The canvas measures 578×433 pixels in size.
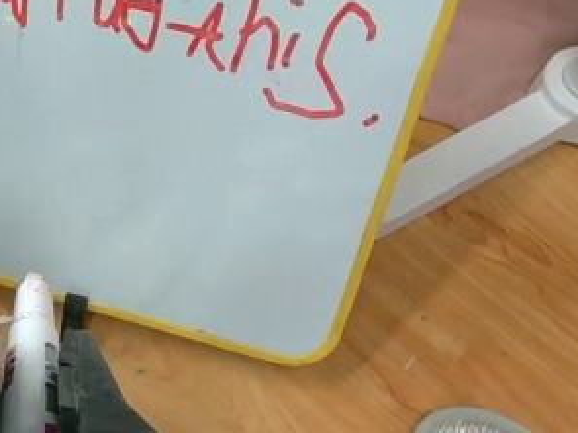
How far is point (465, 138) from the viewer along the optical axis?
55.7 centimetres

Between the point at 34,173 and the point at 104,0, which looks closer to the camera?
the point at 104,0

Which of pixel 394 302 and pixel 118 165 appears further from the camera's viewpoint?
pixel 394 302

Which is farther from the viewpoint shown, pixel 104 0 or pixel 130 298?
pixel 130 298

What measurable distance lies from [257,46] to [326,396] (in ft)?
0.663

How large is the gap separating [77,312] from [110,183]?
0.253 ft

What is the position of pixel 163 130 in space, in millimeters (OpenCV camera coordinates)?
(-62, -43, 416)

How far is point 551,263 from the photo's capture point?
0.548 meters

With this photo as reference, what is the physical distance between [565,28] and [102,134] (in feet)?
1.111

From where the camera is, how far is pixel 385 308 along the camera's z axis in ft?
1.699

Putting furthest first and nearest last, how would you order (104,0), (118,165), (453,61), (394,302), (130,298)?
(453,61)
(394,302)
(130,298)
(118,165)
(104,0)

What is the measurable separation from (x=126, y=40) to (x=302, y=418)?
226mm

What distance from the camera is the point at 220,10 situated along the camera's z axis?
0.392m

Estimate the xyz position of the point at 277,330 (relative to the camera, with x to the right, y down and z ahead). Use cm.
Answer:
(-0.8, 6.0, 45.8)

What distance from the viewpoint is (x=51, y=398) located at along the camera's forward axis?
4.75 inches

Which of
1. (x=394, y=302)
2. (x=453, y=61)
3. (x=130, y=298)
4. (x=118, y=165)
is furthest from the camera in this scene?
(x=453, y=61)

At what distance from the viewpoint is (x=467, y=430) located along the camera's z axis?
472 mm

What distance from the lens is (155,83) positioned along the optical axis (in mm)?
408

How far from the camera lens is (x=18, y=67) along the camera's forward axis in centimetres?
40.7

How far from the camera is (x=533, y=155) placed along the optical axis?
0.584m

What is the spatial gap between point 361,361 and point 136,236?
0.493 feet

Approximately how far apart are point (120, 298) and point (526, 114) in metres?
0.279

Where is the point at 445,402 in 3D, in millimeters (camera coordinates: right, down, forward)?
(82, 102, 496)
